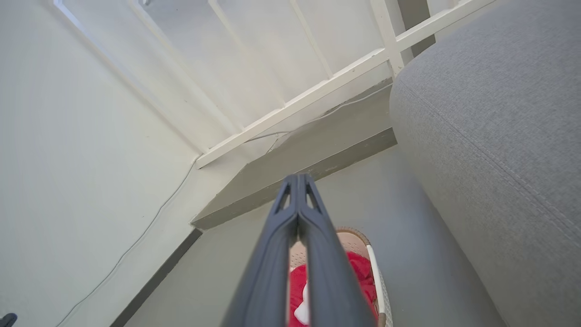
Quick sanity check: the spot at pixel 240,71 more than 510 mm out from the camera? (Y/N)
Y.

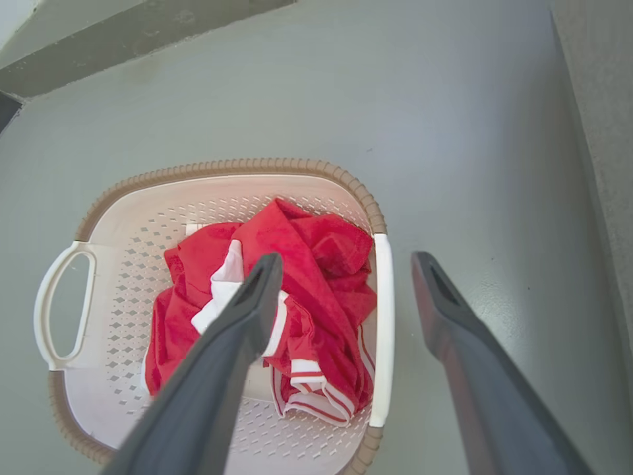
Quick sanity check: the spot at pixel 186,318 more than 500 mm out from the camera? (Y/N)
N.

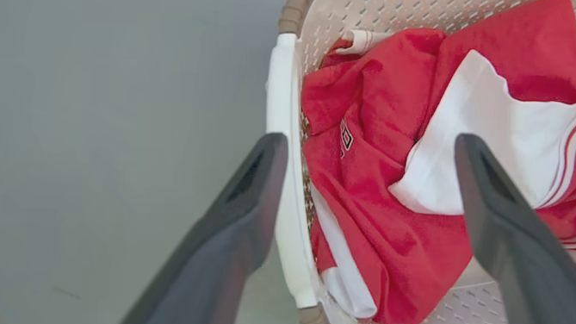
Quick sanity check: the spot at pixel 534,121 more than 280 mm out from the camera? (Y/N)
N.

